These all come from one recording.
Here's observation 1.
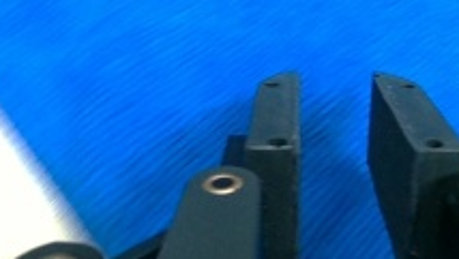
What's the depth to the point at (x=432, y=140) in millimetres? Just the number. 75
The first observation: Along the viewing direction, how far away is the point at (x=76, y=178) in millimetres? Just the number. 126
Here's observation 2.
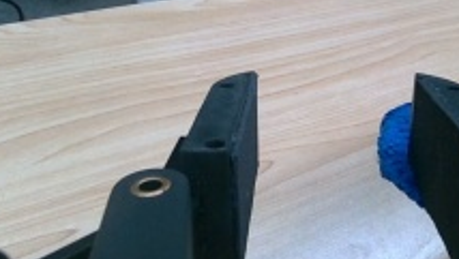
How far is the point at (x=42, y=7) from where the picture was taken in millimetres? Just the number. 1464
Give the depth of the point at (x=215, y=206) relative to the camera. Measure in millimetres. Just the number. 79
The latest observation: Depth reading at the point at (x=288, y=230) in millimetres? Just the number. 221
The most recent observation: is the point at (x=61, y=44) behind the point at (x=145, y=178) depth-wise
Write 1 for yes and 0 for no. 1
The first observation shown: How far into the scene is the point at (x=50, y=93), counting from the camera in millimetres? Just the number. 142
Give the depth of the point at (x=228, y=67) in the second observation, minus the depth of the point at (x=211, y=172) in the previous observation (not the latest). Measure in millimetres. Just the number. 228
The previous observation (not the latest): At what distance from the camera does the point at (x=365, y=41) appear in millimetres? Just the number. 145
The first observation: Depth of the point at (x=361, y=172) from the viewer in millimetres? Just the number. 114
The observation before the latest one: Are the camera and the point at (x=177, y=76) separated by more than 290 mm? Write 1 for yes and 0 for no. 0
